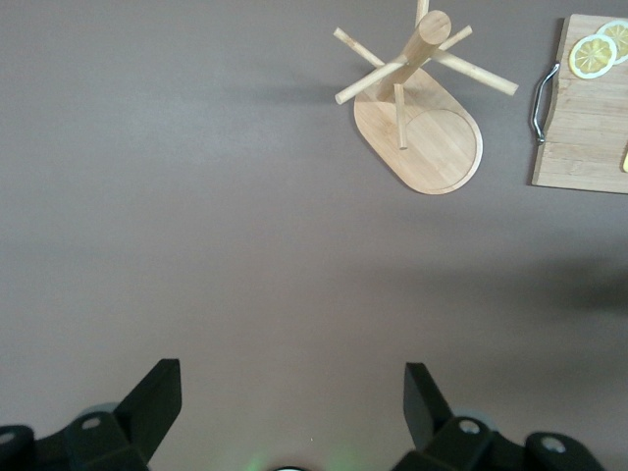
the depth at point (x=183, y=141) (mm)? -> about 591 mm
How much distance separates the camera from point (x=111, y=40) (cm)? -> about 56.5 cm
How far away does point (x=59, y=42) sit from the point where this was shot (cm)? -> about 56.7 cm
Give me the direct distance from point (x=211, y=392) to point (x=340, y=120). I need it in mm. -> about 518 mm
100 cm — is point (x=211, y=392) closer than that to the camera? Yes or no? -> yes
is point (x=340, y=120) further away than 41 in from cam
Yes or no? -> no
